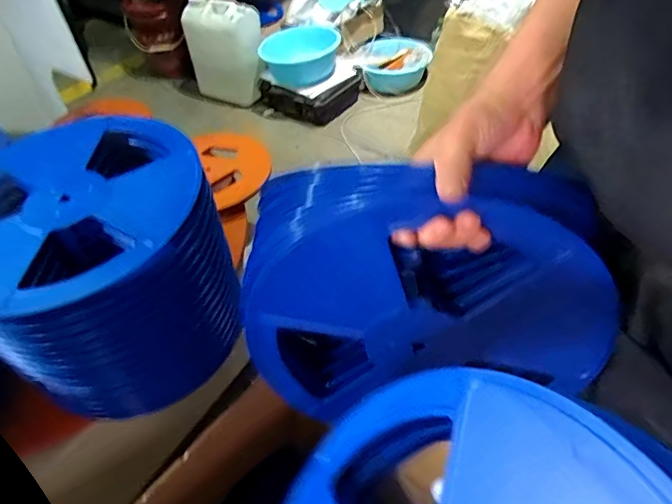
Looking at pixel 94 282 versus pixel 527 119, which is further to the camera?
pixel 94 282

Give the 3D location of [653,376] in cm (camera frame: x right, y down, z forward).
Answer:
(25.5, 10.1, 37.9)

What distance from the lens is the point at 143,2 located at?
2.148m

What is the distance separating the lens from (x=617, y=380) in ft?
1.363

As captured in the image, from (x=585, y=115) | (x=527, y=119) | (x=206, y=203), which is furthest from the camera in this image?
(x=206, y=203)

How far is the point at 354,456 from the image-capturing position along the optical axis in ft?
1.103

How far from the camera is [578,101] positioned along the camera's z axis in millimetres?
284

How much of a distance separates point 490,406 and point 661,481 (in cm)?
8.1

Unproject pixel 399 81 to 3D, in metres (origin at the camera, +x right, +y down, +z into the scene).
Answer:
(0.270, -0.737, 1.955)

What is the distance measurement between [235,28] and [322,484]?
75.56 inches

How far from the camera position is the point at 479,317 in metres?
0.397

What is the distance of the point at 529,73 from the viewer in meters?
0.338

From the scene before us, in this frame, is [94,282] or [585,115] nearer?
[585,115]

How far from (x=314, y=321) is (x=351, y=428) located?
0.107 m

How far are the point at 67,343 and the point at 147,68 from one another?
187.9cm

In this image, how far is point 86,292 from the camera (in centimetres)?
41.7

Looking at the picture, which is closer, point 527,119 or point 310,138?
point 527,119

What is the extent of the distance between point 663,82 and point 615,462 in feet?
0.572

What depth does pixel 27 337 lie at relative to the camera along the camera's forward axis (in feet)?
1.418

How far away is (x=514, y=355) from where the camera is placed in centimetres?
42.4

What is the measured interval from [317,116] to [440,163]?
1.611 metres

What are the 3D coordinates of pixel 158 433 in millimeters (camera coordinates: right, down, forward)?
(-378, 388, 925)

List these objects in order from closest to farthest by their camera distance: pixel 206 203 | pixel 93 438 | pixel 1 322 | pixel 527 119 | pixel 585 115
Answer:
pixel 585 115 → pixel 527 119 → pixel 1 322 → pixel 206 203 → pixel 93 438
